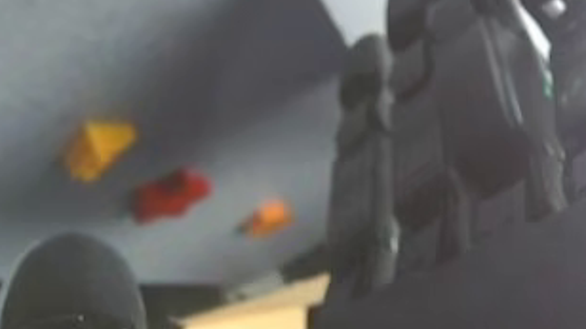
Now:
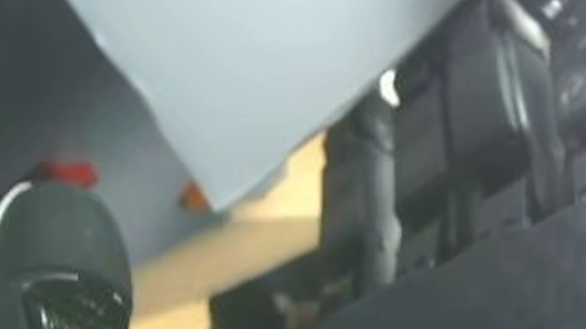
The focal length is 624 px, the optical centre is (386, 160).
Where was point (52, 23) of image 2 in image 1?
[253, 66]
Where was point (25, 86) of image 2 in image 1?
[208, 108]
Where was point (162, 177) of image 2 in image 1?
[241, 202]
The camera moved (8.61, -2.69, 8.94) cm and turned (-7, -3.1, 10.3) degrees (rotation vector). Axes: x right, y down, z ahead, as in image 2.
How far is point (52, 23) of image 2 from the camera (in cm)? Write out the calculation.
In image 1: (253, 66)
Lens distortion: small
Corrected for the turn = (253, 66) rotated by (7, 3.1, -10.3) degrees = (263, 11)
Parallax in x = 263 - 52 = 211 px
Pixels from centre = 263 - 386 = -123 px
Depth = (focal length * move right - pixels from centre * move ahead) / parallax = (624 * 8.61 - (-123) * 8.94) / 211 = (5372.64 - (-1099.62)) / 211 = 6472.26 / 211 = 30.7 cm
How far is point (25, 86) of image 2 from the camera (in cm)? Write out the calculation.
In image 1: (208, 108)
Lens distortion: small
Corrected for the turn = (208, 108) rotated by (7, 3.1, -10.3) degrees = (228, 62)
Parallax in x = 228 - 25 = 203 px
Pixels from centre = 228 - 386 = -158 px
Depth = (focal length * move right - pixels from centre * move ahead) / parallax = (624 * 8.61 - (-158) * 8.94) / 203 = (5372.64 - (-1412.52)) / 203 = 6785.16 / 203 = 33.4 cm
